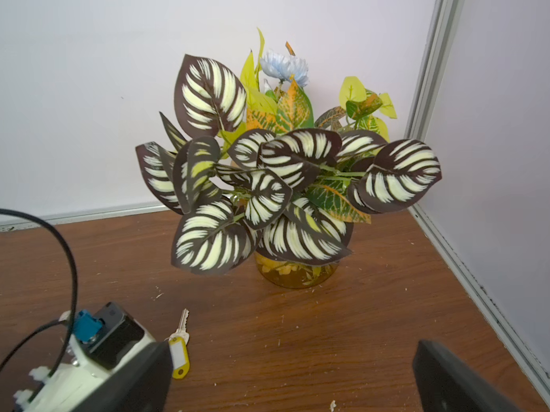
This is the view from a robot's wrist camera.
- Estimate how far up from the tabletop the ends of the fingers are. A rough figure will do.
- ~24 cm.
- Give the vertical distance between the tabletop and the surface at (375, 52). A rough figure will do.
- ~25 cm.
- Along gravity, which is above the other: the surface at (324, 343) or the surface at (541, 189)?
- The surface at (541, 189).
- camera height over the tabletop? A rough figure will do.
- ~34 cm.
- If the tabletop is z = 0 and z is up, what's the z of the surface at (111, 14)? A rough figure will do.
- ~33 cm.
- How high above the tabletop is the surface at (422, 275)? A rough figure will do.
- ~0 cm.
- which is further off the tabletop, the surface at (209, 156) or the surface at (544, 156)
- The surface at (209, 156).
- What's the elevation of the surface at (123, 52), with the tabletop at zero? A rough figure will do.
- ~28 cm.
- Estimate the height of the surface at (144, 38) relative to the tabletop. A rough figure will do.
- ~30 cm.
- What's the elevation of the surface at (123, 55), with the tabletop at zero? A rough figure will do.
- ~28 cm.
